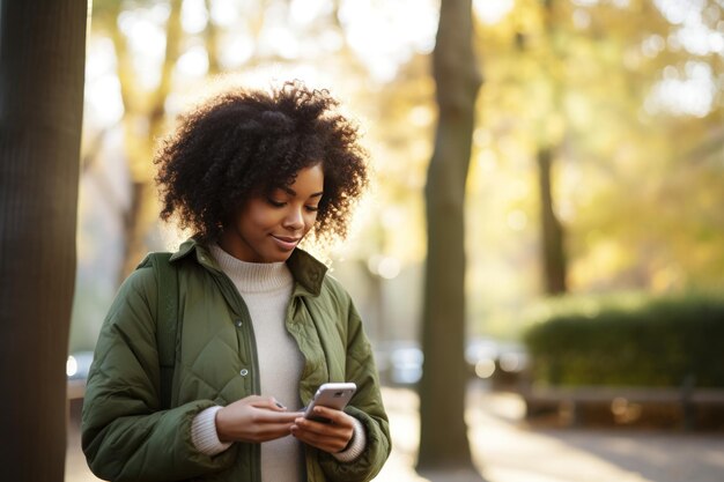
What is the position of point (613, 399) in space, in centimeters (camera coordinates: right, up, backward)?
(375, -236, -1656)

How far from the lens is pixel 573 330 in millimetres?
17641

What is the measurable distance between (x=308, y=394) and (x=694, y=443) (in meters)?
12.4

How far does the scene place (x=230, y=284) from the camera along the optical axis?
317 centimetres

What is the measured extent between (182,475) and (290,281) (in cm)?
69

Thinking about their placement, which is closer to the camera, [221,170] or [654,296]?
[221,170]

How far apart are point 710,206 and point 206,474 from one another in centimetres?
2141

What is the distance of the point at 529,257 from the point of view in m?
44.0

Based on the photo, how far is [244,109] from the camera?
131 inches

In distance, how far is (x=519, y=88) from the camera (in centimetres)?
2016

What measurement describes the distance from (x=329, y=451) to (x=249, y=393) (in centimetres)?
27

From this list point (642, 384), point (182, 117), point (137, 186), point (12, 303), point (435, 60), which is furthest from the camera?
point (137, 186)

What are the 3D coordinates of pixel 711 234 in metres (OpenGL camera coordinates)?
(7.72, 0.15, -24.55)

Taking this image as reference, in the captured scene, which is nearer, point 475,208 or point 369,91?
point 369,91

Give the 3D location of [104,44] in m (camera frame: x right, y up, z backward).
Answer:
(-4.36, 3.33, -18.84)

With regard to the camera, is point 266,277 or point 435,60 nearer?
point 266,277

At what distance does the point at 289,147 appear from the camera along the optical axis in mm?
3234

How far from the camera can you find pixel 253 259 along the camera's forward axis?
327 cm

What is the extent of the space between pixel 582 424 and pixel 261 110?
14.6 meters

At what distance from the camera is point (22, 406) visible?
4340mm

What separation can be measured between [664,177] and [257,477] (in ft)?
68.6

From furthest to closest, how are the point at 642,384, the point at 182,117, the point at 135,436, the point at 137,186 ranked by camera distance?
the point at 137,186 → the point at 642,384 → the point at 182,117 → the point at 135,436

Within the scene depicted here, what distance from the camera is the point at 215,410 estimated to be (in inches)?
116
